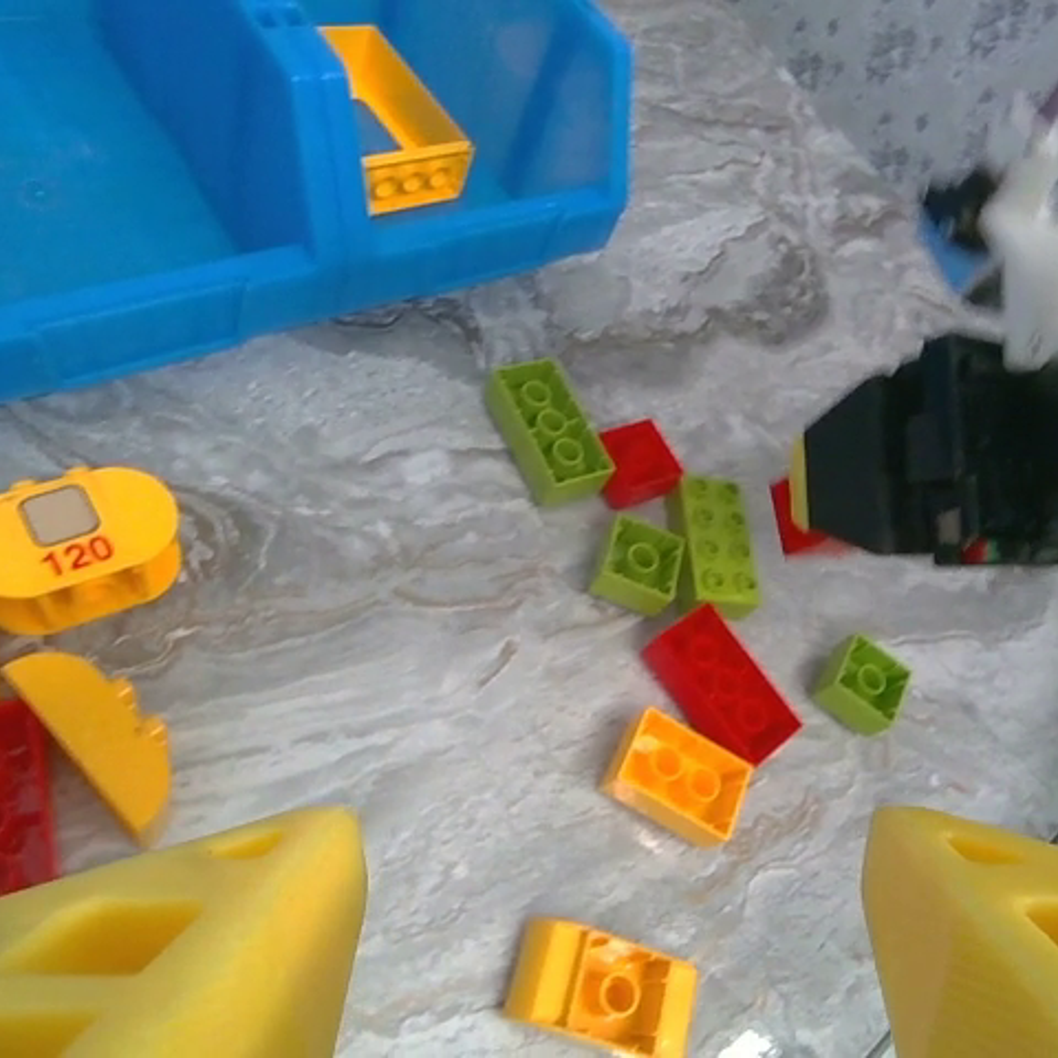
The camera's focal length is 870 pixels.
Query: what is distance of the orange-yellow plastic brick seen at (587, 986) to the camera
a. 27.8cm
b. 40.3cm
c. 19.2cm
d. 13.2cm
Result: a
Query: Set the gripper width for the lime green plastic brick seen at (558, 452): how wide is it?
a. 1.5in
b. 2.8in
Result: a
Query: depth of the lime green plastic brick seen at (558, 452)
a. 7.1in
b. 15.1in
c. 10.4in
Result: b
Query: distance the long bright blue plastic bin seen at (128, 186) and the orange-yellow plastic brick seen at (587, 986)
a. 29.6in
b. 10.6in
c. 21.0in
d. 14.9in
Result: d
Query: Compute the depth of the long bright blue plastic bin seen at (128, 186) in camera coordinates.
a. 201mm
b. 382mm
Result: b
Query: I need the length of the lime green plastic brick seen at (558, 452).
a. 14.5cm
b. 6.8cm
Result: b
